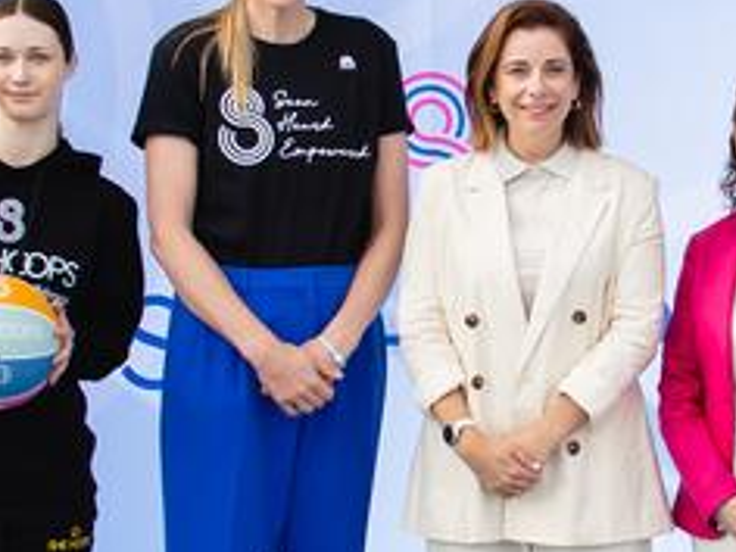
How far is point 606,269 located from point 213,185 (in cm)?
72

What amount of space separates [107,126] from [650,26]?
1524mm

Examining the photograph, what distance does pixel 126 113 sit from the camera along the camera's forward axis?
5.74 m

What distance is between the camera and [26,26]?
3545mm

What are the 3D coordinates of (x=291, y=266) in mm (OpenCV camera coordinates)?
(-136, -16, 3680)

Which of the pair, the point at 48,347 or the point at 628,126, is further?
the point at 628,126

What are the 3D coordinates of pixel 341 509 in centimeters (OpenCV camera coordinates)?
(-5, 43, 373)

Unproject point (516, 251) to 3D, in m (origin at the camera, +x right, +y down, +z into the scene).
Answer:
(0.26, -0.04, 3.53)

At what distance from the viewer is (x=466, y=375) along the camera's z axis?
3.55 meters

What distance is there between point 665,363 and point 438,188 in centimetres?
51

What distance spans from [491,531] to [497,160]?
0.65m

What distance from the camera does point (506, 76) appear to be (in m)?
3.54

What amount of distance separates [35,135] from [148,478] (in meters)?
2.35

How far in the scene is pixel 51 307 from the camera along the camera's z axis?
3.49 meters

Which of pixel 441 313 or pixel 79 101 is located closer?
pixel 441 313

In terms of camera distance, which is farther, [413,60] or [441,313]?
[413,60]

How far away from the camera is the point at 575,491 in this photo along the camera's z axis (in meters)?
3.46

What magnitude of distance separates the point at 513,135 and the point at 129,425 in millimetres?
2505

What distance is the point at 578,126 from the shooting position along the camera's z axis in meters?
3.60

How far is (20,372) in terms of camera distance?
3.40 m

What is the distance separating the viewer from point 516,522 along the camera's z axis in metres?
3.49
